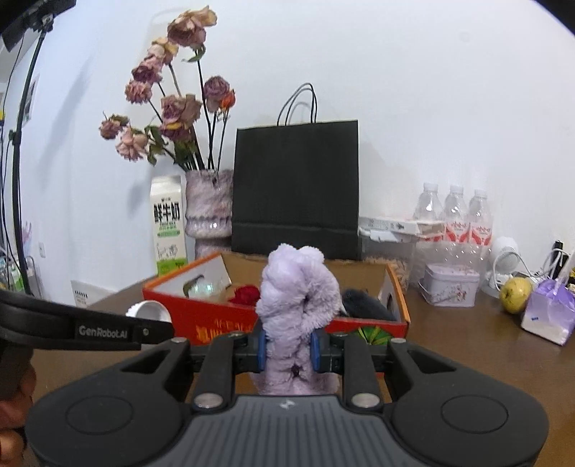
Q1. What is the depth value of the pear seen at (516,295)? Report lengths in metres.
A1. 0.339 metres.

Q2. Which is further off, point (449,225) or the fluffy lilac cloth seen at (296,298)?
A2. Point (449,225).

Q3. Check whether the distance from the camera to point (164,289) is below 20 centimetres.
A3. No.

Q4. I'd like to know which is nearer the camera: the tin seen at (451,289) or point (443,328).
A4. Point (443,328).

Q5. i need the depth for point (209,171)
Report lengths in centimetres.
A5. 50.6 centimetres.

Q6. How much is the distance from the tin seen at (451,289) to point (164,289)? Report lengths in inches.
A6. 18.6 inches.

